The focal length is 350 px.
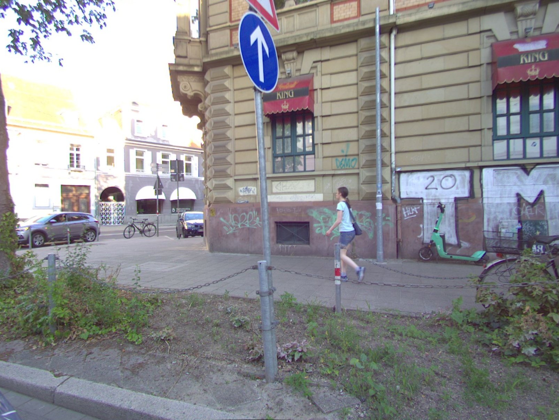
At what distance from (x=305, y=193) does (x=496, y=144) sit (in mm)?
4053

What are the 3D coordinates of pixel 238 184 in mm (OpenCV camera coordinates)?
(-1111, -642, 9216)

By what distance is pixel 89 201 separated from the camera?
103 ft

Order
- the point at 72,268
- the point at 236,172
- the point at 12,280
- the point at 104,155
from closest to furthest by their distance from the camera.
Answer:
the point at 12,280, the point at 72,268, the point at 236,172, the point at 104,155

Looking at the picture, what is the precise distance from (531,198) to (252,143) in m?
6.08

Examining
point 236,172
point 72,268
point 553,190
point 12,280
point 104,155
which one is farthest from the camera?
point 104,155

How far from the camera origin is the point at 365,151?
799cm

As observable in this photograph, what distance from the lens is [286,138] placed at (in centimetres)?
880

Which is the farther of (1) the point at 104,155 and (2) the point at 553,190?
(1) the point at 104,155

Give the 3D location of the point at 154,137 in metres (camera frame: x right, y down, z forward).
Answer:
(-13.19, -7.44, 36.09)

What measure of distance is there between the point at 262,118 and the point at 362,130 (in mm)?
5751

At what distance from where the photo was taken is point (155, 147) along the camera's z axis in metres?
35.9

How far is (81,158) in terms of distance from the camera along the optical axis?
101 ft

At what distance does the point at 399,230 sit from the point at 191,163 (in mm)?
34881

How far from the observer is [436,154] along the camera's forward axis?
762 cm

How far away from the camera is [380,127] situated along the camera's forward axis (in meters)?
7.57

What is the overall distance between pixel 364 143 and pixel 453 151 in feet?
5.86

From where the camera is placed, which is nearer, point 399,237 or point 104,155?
point 399,237

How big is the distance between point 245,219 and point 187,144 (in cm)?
3329

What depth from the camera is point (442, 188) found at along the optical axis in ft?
25.1

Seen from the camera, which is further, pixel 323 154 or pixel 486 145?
pixel 323 154

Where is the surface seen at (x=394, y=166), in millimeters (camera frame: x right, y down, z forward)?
(2524, -921, 7854)

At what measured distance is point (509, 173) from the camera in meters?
7.20
